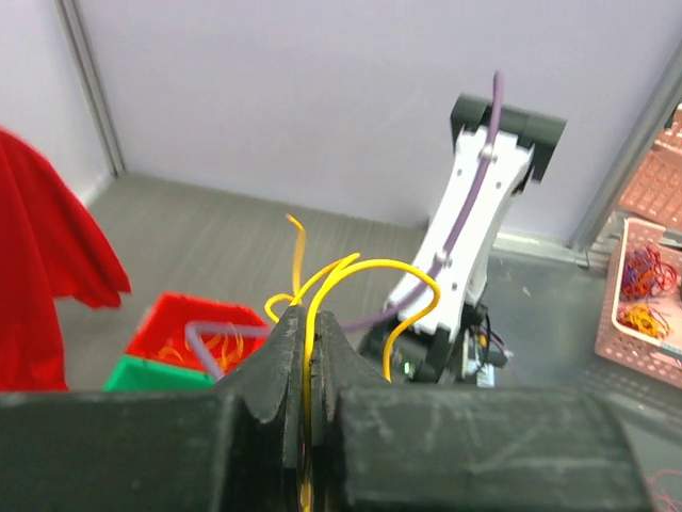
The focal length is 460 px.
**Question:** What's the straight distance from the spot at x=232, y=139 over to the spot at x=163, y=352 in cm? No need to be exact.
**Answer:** ~47 cm

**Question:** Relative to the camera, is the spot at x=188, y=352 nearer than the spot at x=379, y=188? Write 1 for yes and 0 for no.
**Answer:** 1

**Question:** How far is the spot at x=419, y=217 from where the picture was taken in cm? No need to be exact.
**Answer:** ~98 cm

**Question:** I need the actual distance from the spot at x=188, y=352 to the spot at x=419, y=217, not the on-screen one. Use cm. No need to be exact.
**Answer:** ~54 cm

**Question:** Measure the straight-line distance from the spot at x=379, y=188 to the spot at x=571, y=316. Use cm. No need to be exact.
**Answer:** ~42 cm

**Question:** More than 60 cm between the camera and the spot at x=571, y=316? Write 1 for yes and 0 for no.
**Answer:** 1

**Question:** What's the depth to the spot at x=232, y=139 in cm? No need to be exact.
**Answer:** ~95 cm

